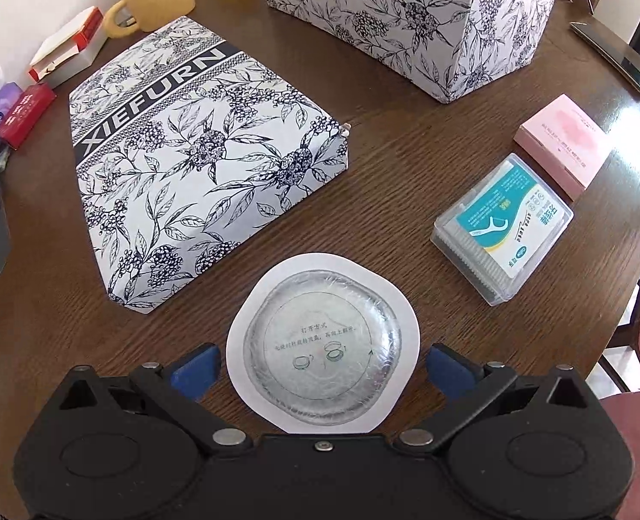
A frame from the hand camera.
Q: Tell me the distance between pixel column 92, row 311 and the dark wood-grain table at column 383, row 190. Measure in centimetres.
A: 21.2 centimetres.
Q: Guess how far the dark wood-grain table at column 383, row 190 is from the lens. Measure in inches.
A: 7.5 inches.
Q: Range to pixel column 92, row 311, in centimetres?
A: 18.0 centimetres.
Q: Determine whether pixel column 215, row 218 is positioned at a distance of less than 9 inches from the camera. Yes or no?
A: Yes.
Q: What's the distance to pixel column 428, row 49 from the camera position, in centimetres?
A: 18.1 centimetres.
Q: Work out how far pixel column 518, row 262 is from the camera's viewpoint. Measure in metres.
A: 0.141 metres.
